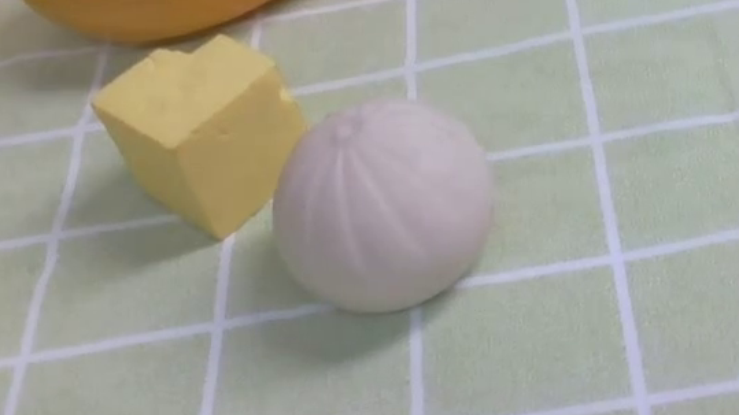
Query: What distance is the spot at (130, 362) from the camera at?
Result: approximately 12.0 in
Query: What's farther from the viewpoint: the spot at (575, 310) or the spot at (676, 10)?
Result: the spot at (676, 10)
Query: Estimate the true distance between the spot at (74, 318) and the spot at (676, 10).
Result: approximately 7.1 in
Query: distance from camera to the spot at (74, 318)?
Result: approximately 12.6 in
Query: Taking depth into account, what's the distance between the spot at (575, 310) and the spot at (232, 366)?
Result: approximately 3.2 in
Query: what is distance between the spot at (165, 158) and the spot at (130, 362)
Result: approximately 1.9 in
